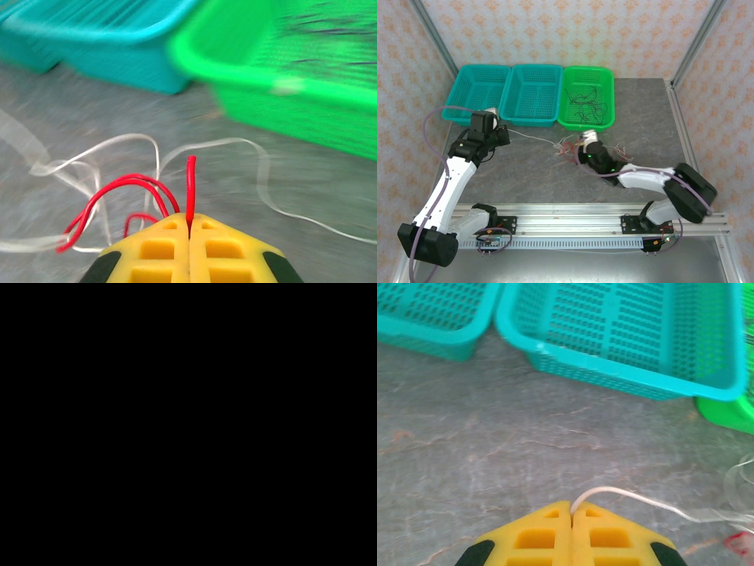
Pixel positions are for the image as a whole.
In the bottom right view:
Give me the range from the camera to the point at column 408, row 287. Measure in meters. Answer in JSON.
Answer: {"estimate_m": 0.322}
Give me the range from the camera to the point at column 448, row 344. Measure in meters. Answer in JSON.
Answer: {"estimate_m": 0.207}
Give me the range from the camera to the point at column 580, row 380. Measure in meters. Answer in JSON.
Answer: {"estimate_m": 0.330}
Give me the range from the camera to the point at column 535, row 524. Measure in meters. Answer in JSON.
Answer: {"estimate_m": 0.073}
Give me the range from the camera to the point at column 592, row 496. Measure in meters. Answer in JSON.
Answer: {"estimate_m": 0.301}
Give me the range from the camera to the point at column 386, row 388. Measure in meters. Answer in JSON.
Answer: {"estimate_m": 0.286}
